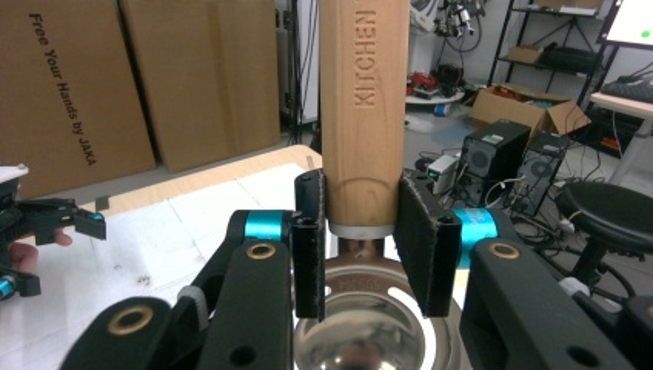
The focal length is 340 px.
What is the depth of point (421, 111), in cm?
285.2
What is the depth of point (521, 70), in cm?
266.8
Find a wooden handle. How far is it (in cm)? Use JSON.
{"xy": [364, 25], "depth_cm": 8.6}
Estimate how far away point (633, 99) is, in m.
1.170
